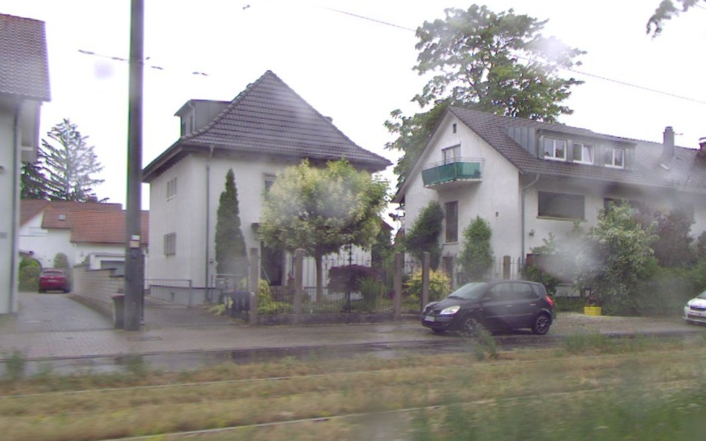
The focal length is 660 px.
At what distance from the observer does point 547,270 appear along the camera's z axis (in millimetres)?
29605

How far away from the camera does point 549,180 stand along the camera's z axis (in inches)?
1269

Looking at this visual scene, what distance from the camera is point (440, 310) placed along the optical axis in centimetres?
1847

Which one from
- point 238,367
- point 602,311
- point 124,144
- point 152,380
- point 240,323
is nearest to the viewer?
point 152,380

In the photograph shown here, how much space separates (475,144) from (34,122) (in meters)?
21.2

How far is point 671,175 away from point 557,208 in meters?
9.12

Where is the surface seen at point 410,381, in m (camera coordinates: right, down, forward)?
(0.77, 2.05, 8.54)

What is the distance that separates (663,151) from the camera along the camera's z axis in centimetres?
4123

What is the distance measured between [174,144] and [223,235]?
14.1 ft

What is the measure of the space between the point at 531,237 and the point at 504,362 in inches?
833

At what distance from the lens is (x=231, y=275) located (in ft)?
85.9

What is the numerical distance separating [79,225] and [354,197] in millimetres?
50225

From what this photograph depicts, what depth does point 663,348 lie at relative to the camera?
13.2 m

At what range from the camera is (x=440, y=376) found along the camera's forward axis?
9722 millimetres

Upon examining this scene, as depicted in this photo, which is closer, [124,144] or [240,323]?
[124,144]

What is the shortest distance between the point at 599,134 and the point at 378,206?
74.8 feet

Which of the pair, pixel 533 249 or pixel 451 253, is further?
pixel 451 253

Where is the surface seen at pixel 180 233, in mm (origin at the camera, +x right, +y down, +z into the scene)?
(-7347, 556, 28496)

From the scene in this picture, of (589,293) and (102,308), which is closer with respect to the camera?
(102,308)

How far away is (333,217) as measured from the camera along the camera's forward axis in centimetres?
2263

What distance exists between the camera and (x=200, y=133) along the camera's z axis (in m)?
27.5

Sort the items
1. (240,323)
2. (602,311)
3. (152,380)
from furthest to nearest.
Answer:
(602,311) > (240,323) > (152,380)

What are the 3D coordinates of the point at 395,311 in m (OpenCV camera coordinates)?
(1.45, 2.98, 22.12)
